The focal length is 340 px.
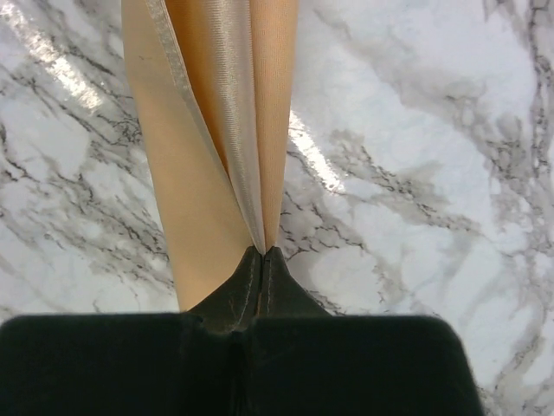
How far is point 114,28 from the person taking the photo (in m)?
0.152

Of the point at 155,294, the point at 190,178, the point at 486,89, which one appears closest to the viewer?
the point at 190,178

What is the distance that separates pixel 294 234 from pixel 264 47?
0.123 meters

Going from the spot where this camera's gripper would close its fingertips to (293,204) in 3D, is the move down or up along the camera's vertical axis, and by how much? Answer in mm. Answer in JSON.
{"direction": "up", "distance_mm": 22}

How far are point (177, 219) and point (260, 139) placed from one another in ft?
0.267

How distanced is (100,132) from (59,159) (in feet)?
0.087

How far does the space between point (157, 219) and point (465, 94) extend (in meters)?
0.188

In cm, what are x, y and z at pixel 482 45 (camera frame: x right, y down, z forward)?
(10.9, -8.8, 17.9)

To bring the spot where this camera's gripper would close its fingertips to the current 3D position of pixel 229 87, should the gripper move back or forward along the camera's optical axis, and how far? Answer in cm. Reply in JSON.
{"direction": "back", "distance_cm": 4.6}

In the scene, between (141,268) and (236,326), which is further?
(141,268)

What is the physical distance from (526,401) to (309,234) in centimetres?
30.4

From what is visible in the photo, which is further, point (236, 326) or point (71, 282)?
point (71, 282)

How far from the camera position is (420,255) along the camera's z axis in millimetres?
233

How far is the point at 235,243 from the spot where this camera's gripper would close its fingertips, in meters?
0.018

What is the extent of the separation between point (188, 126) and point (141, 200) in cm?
6.6

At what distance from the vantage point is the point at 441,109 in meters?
0.191

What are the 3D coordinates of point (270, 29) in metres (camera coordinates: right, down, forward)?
(-0.003, -0.059, 0.112)

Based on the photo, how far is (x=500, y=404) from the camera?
32.4 centimetres

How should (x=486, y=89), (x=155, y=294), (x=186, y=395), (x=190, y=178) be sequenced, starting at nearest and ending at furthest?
(x=186, y=395), (x=190, y=178), (x=486, y=89), (x=155, y=294)

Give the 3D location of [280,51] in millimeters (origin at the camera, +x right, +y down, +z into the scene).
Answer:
(1, -54, 115)

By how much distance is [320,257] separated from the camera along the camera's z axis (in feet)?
0.726

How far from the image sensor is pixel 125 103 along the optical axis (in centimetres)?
16.6

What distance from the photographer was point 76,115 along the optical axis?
6.49 inches

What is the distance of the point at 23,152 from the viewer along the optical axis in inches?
6.64

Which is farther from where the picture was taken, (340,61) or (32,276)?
(32,276)

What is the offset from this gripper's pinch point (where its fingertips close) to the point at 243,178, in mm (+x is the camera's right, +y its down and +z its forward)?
(-6, -30, -32)

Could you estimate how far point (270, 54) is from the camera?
0.365ft
